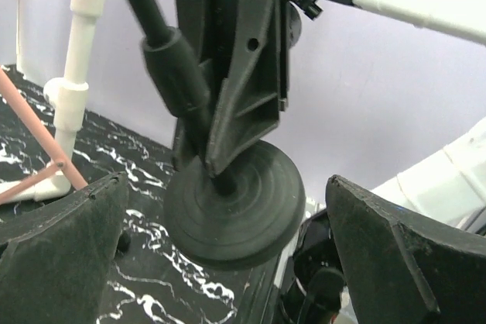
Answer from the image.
How far are the fingers' ends from the black round-base stand at pixel (231, 229) in cm? Format: JSON
Answer:
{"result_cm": 9}
